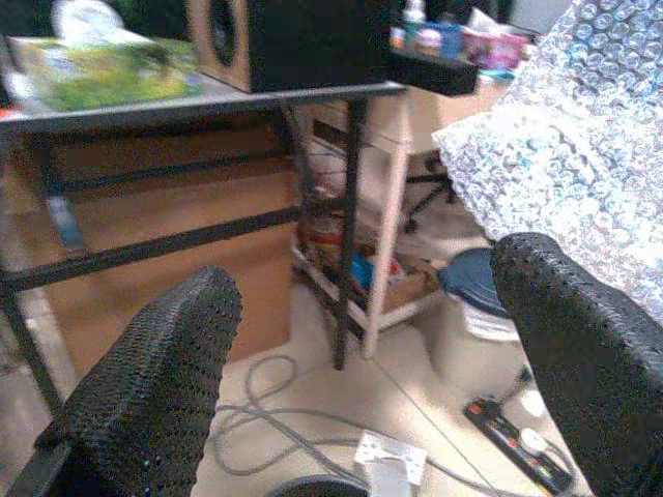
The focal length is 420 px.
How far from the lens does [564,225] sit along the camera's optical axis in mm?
196

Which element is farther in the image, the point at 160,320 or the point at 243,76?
the point at 243,76

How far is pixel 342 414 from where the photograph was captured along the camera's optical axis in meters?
1.025

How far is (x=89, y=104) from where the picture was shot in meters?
0.535

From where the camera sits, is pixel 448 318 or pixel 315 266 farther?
pixel 315 266

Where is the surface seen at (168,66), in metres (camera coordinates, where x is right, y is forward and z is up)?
(-0.234, 0.586, 0.255)

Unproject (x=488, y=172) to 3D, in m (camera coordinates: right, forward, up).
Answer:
(0.078, 0.215, 0.039)

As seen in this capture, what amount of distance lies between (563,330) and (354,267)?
1.115 metres

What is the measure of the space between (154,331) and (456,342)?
3.389ft

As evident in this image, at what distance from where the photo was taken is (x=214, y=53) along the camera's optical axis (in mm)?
707

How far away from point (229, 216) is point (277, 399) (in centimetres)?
47.6

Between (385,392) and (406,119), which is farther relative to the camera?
(385,392)

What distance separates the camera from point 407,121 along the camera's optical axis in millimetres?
855

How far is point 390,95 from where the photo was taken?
79.4cm

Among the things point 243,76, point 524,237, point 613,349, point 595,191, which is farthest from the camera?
point 243,76

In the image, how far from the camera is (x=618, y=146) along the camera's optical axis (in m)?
0.194

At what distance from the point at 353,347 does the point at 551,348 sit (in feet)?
3.816

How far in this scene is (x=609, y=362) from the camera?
2.44 inches

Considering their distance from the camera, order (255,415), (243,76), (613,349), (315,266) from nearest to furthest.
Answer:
1. (613,349)
2. (243,76)
3. (255,415)
4. (315,266)

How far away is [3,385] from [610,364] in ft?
4.324

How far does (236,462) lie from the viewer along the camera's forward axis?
90.9 centimetres

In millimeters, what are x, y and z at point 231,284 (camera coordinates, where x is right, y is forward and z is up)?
(-23, 94, -8)

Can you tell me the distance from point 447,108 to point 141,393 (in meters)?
0.934
